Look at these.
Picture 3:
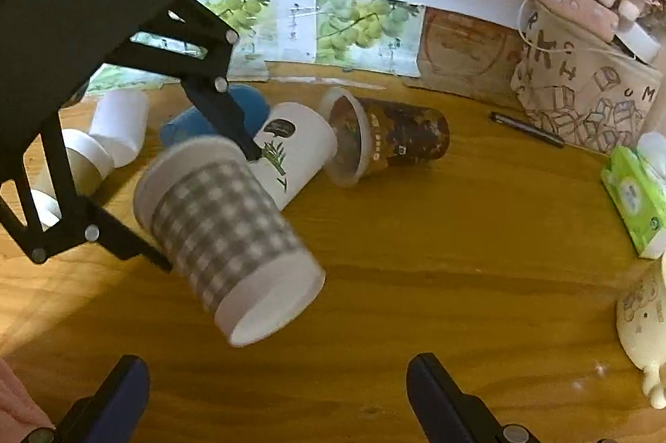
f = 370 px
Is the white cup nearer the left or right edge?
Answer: left
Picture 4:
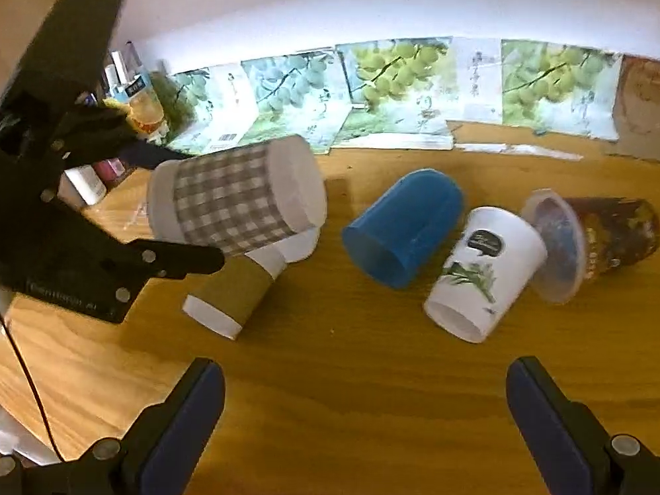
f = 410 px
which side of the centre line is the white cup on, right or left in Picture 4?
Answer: right
